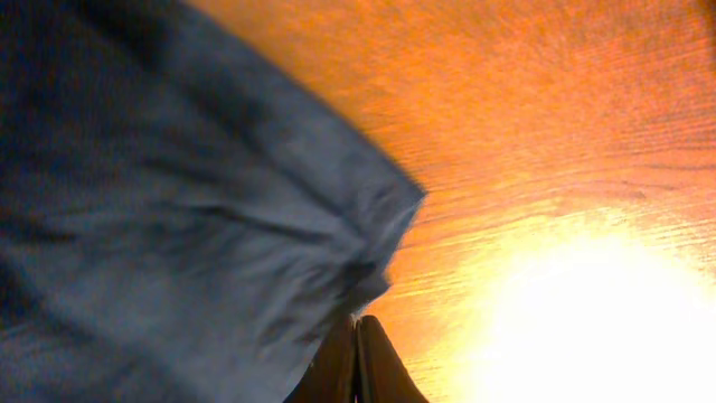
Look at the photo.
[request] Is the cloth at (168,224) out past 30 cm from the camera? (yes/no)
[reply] no
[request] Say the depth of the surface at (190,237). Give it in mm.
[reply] approximately 220 mm
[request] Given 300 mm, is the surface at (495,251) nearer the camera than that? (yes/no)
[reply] yes
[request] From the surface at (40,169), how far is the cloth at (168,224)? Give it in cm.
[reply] approximately 9.3 cm
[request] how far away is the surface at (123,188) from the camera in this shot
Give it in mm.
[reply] approximately 223 mm
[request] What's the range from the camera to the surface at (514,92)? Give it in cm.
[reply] approximately 19.7 cm
